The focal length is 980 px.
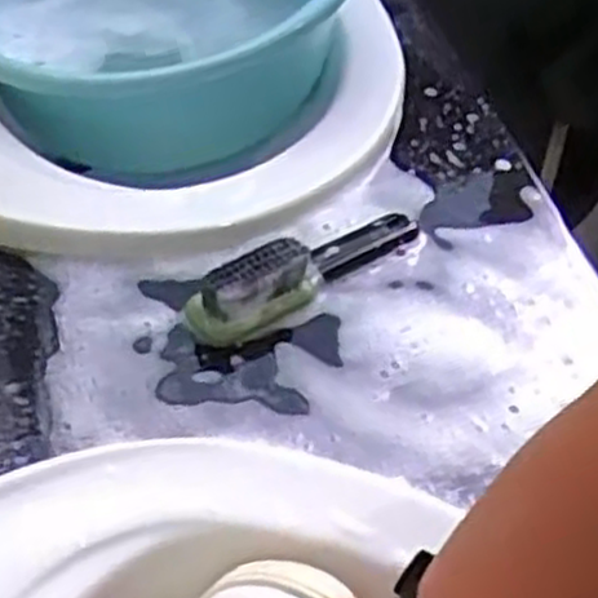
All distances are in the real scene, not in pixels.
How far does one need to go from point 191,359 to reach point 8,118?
26.9 cm

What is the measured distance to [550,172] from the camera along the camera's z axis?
1.312m

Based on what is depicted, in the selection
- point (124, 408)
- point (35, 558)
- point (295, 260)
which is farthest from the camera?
point (295, 260)

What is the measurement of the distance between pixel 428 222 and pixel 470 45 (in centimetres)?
65.7

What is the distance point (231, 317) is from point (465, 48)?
80.2 cm

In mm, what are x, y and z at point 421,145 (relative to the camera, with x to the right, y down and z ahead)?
(86, -108, 699)

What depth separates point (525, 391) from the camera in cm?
53.4

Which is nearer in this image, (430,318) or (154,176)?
(430,318)

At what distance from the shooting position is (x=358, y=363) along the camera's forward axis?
53.7cm

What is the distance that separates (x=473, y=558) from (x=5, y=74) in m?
0.454

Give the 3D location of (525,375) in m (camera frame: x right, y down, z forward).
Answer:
(0.122, 0.041, 0.540)

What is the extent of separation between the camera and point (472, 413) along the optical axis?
52.1cm

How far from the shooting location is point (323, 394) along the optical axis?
518mm

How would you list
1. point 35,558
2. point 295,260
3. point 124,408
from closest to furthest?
point 35,558 → point 124,408 → point 295,260

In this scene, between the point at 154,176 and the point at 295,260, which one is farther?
the point at 154,176

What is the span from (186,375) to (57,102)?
23.9 cm

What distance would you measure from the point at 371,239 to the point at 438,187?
3.04 inches

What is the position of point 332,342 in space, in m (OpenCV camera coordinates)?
(0.018, 0.025, 0.549)

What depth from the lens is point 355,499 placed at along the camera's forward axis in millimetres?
456

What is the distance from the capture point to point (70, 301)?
53.4 centimetres

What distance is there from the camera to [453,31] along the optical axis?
1.211 metres

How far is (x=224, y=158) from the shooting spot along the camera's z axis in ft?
2.452

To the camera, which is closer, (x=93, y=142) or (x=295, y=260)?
(x=295, y=260)
